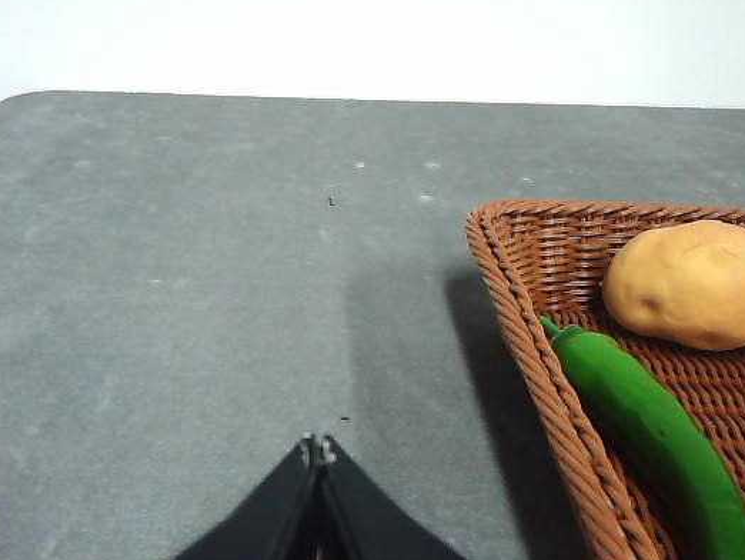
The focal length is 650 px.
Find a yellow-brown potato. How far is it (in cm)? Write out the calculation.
Position in the image: (682, 283)
Endpoints: (682, 225), (682, 343)
Size in pixels = 343 − 225 = 118 px
Real size ≈ 5.9 cm
Depth = focal length × real size / size in pixels = 650 × 5.9 / 118 = 32.5 cm
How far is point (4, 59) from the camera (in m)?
0.68
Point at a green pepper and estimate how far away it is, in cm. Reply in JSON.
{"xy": [667, 447], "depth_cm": 24.4}
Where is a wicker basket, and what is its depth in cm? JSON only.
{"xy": [543, 253], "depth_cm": 36.7}
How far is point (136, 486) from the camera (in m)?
0.27
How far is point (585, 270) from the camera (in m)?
0.37
